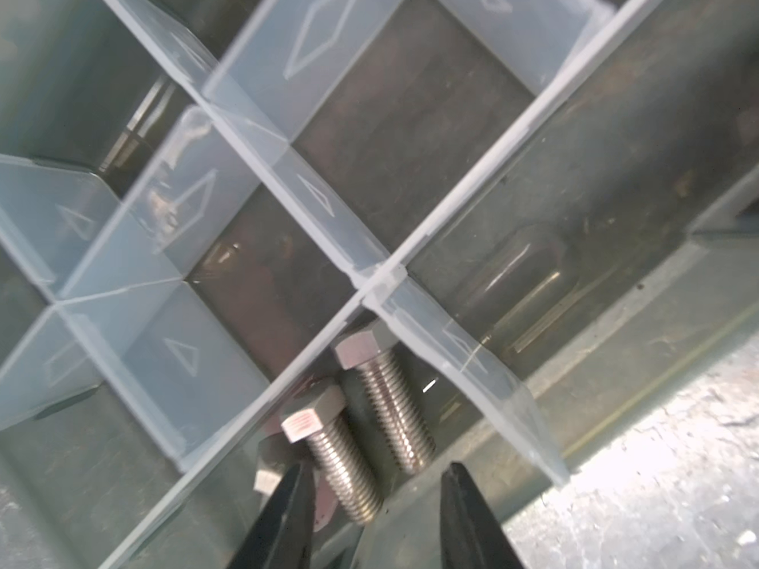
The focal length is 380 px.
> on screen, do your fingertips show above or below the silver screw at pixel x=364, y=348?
below
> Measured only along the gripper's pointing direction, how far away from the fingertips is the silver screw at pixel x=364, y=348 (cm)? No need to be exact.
4
